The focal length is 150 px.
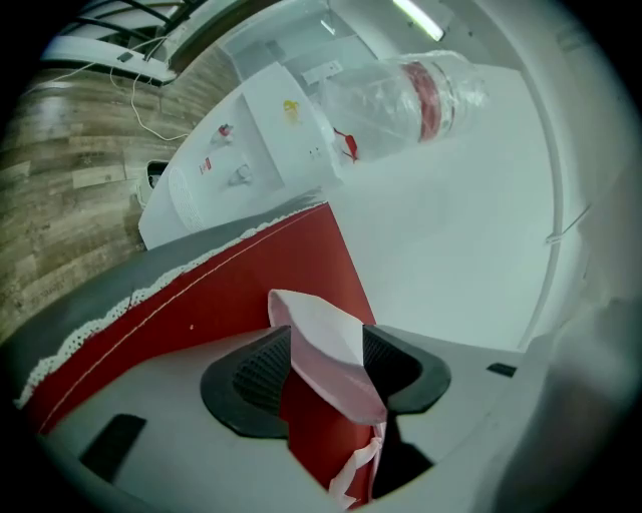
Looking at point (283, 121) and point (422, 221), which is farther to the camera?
point (422, 221)

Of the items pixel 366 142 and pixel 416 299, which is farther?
pixel 416 299

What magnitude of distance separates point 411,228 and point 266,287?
0.59 meters

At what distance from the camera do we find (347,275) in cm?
44.2

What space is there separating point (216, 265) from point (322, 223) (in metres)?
0.29

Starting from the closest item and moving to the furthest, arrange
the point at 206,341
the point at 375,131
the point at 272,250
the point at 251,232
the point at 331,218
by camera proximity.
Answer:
the point at 206,341 → the point at 251,232 → the point at 272,250 → the point at 375,131 → the point at 331,218

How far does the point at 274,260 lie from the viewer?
5.48 inches

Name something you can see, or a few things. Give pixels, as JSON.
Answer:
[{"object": "cuff", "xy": [319, 331]}]

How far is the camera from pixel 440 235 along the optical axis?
532 millimetres

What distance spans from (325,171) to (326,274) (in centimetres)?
18.2

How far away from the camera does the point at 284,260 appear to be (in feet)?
0.51

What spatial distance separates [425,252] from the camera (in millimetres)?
567

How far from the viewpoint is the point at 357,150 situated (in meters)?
0.32

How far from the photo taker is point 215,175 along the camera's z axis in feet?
0.95

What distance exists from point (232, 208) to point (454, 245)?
0.81 meters

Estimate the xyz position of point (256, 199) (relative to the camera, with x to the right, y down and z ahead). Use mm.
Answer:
(-142, -113, 291)

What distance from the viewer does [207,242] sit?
0.08 metres

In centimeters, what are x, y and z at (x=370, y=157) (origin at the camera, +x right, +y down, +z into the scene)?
(12.2, -25.5, 35.3)
